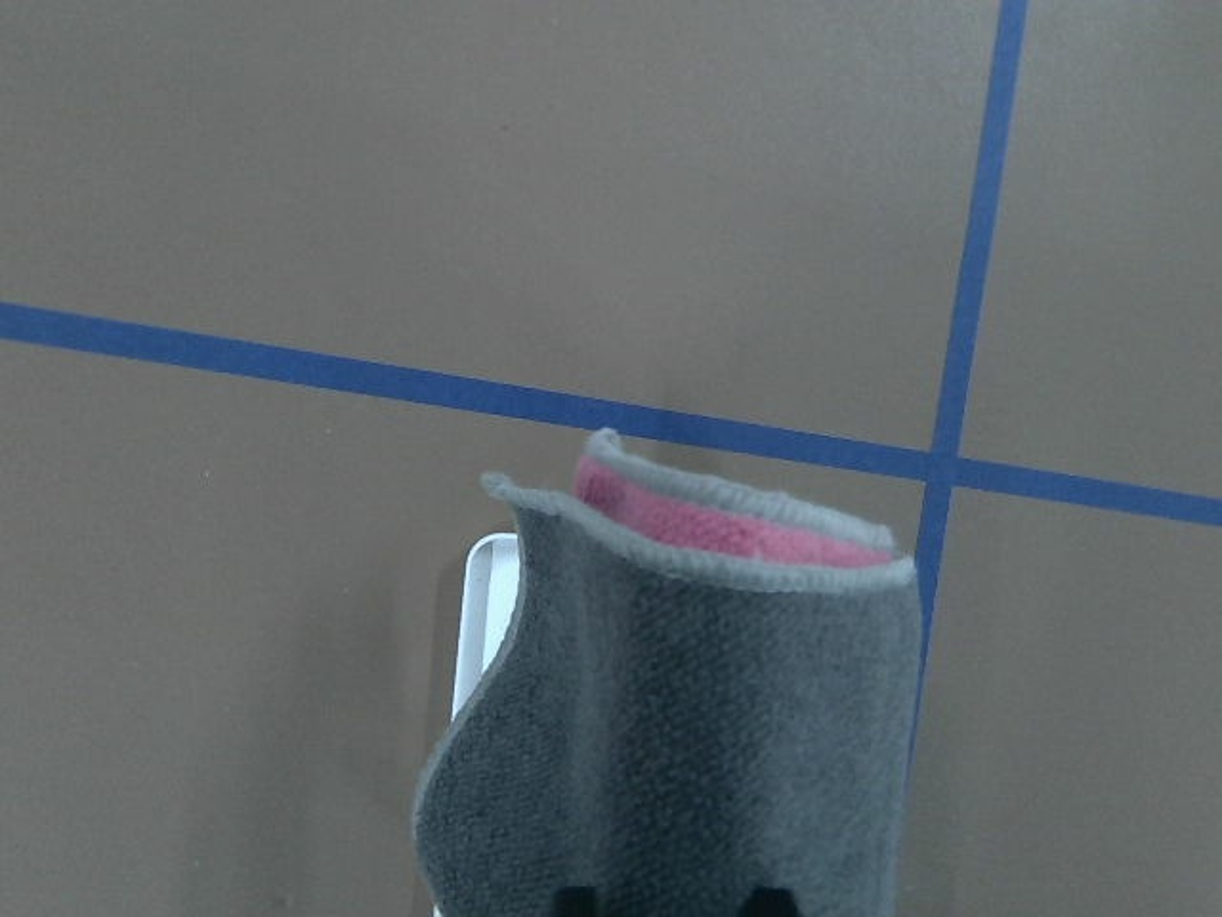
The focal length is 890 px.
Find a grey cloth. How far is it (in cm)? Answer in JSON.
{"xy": [676, 740], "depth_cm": 14.6}
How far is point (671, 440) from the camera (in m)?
0.287
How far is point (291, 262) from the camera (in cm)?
26.0
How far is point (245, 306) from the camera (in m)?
0.258
